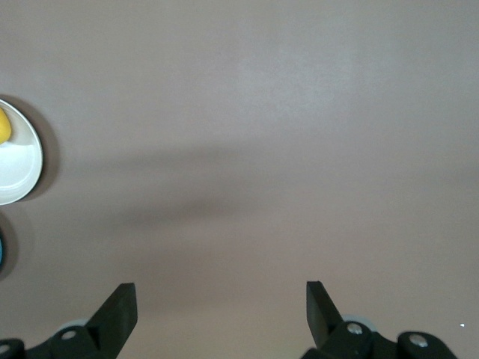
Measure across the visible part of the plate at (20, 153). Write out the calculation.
Real size ≈ 15.6 cm
Opposite edges: (21, 113), (21, 197)
Size in the image = 197 - 113 = 84 px
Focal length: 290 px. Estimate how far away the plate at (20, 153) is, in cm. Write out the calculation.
Distance = focal length * real size / size in the image = 290 * 15.6 / 84 = 53.9 cm
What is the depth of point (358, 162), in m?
0.537
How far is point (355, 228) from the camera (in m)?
0.566
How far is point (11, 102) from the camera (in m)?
0.518
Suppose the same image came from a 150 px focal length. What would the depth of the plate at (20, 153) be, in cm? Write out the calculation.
Distance = focal length * real size / size in the image = 150 * 15.6 / 84 = 27.9 cm
